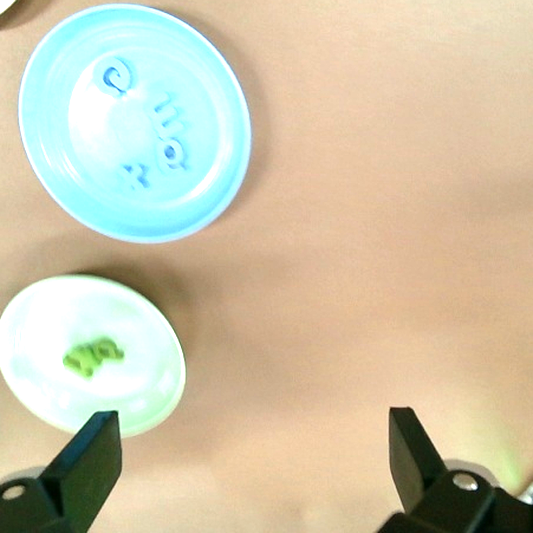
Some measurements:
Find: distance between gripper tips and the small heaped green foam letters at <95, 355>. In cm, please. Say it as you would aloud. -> thirty-eight centimetres
